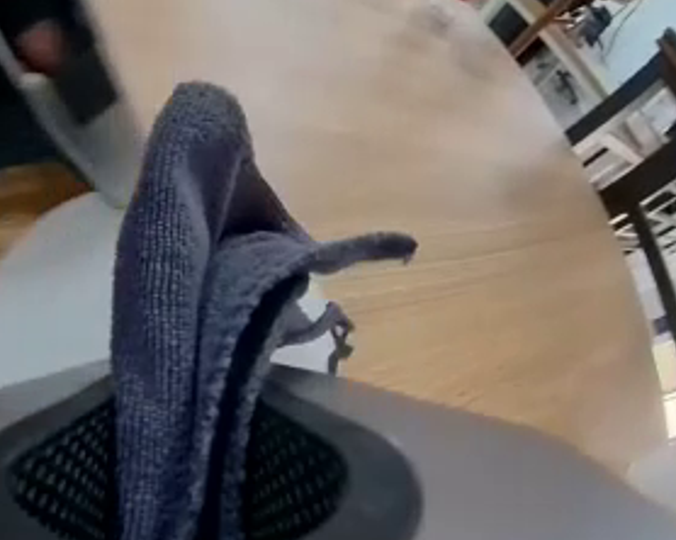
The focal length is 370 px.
Does the point at (176,468) lie farther from the camera than the point at (351,93)?
=> No.
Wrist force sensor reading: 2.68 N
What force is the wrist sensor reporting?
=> The wrist sensor is reporting a force of 2.68 N.
Of the two, the point at (20,220) and the point at (203,125), which is closest to the camera?
=> The point at (203,125).
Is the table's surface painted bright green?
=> No, the table has a light wood-toned surface.
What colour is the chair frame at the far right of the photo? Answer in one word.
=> Black
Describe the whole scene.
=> A dark blue-grey knitted cloth is bunched up in front of the camera, close to the gripper. Behind it is a light wooden table with a curved edge. Dark chair parts and other blurry items are visible at the right.
